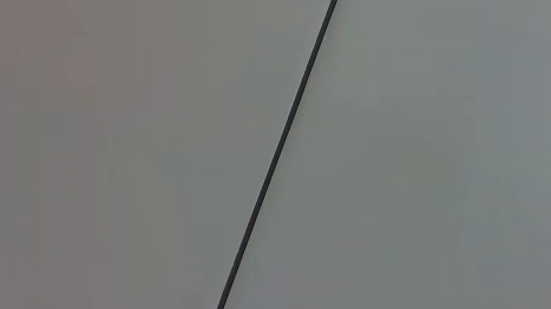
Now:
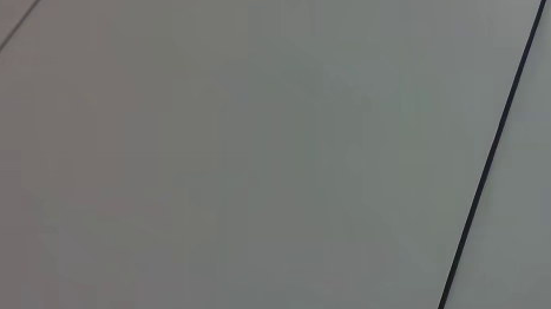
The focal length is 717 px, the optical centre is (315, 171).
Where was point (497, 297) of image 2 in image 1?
[334, 134]
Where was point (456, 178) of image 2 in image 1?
[298, 20]
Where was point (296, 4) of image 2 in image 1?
out of view
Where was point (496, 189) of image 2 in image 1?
[338, 31]
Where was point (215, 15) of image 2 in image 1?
out of view
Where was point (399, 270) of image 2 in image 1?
[240, 110]
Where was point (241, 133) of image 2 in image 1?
out of view
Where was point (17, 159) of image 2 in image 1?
out of view
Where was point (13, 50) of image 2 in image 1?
out of view
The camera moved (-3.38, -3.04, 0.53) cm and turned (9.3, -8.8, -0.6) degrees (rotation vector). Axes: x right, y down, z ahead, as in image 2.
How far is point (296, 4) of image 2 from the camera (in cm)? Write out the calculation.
Same point in image 1: out of view, so can't triangulate
Depth by eye ≈ 61.3 cm
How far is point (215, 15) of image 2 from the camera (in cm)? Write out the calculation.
Same point in image 1: out of view, so can't triangulate
Depth by eye ≈ 60.3 cm
